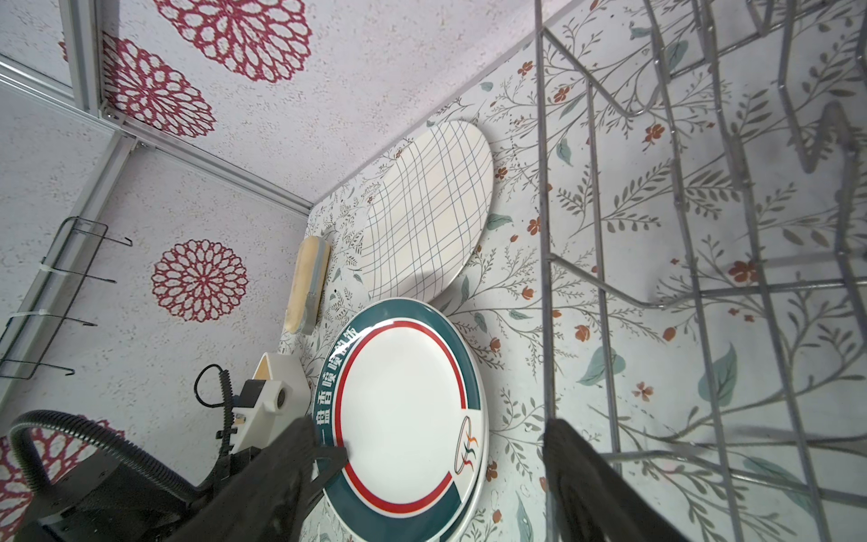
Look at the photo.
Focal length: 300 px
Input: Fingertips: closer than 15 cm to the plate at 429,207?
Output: no
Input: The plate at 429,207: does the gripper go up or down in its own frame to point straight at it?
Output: down
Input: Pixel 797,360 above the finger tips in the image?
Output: yes
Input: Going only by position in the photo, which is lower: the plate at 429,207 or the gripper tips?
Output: the gripper tips
